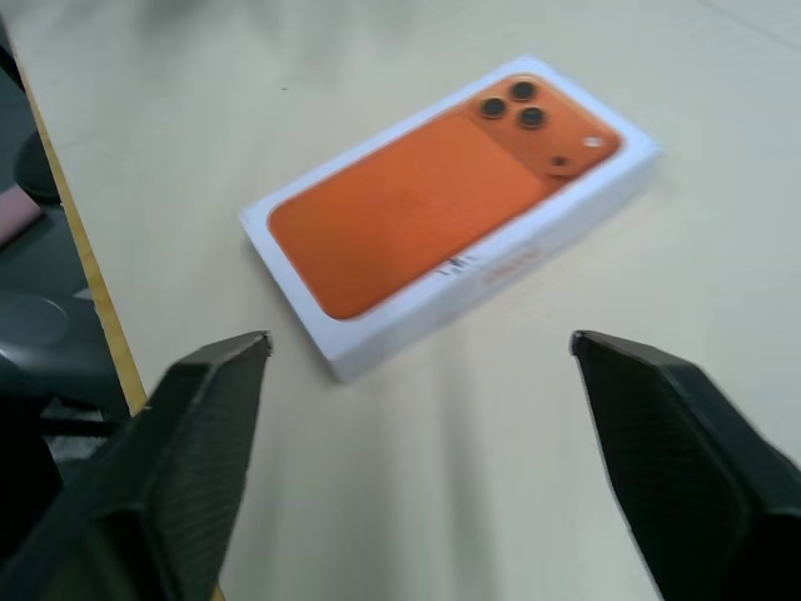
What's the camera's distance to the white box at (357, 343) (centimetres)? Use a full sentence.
The range from the camera to the white box at (357, 343) is 18.0 centimetres.
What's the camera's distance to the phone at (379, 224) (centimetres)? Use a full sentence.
The range from the camera to the phone at (379, 224) is 20.5 centimetres.
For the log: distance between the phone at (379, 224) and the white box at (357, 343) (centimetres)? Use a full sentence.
The distance from the phone at (379, 224) to the white box at (357, 343) is 5.4 centimetres.
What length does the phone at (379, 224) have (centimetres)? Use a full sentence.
The physical length of the phone at (379, 224) comes to roughly 14.5 centimetres.
